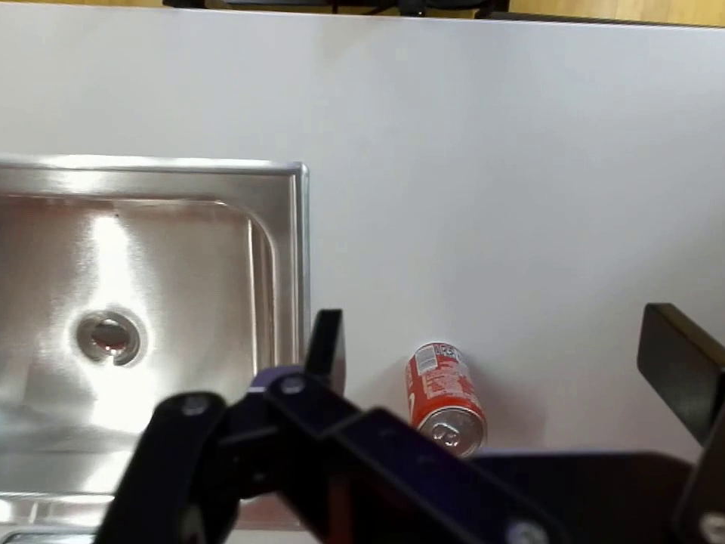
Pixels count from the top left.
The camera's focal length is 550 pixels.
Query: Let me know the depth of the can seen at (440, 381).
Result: ~43.7 centimeters
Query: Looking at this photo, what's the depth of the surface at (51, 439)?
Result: ~63.5 centimeters
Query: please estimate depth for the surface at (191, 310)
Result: ~60.1 centimeters
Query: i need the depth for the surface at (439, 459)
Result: ~8.4 centimeters
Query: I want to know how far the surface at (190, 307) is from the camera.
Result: ~60.1 centimeters
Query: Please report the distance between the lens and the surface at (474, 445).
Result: ~41.7 centimeters
